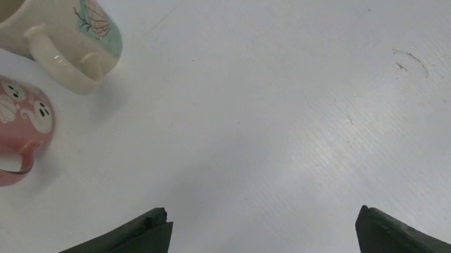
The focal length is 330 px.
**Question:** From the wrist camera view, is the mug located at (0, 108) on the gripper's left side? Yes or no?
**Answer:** Yes.

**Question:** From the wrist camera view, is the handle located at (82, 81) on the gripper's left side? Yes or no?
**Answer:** Yes.

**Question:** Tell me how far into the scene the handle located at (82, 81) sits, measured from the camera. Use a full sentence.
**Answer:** The camera is separated from the handle located at (82, 81) by 25.0 centimeters.

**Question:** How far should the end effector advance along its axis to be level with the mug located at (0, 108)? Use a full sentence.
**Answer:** Moving straight along its axis, the tool tip reaches the level of the mug located at (0, 108) after 14.2 centimeters.

